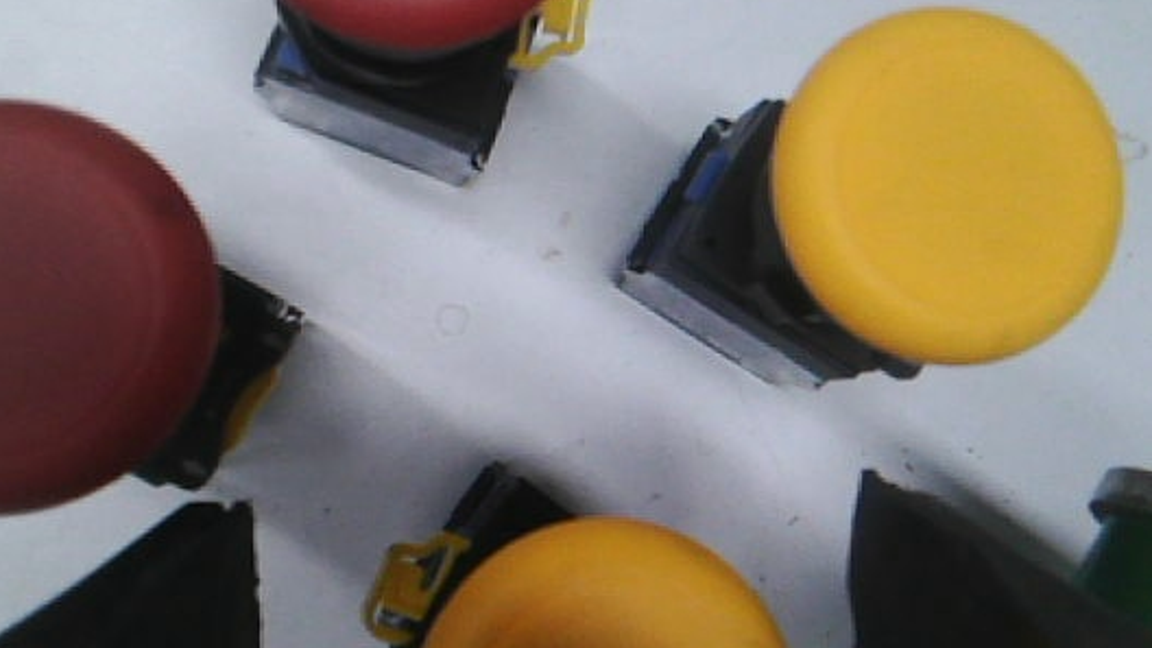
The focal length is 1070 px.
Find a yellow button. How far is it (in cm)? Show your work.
Position in the image: (950, 171)
Opposite edges: (946, 9), (946, 361)
Size in the image = 361 − 9 = 352 px
Actual size ≈ 3.8 cm
Depth = focal length × actual size / size in the image = 1070 × 3.8 / 352 = 11.6 cm
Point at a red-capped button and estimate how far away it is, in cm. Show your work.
Position in the image: (38, 282)
Opposite edges: (36, 105), (36, 507)
Size in the image = 507 − 105 = 402 px
Actual size ≈ 3.7 cm
Depth = focal length × actual size / size in the image = 1070 × 3.7 / 402 = 9.8 cm
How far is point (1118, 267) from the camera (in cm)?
19.9
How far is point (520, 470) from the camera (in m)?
0.179
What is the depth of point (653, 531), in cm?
10.8
